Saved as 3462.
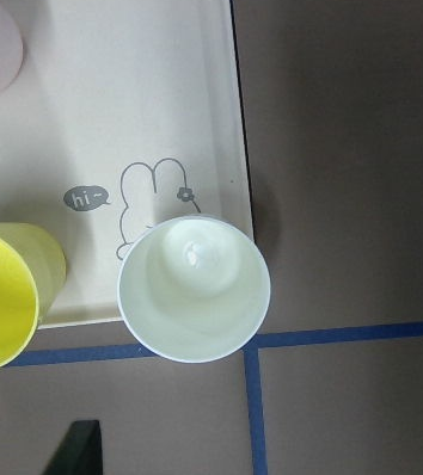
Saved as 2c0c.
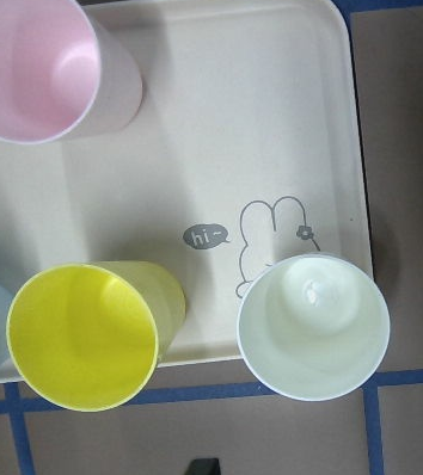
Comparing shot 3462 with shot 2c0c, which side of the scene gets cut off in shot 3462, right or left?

left

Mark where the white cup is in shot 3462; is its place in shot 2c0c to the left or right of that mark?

right

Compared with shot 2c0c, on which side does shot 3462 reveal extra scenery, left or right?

right

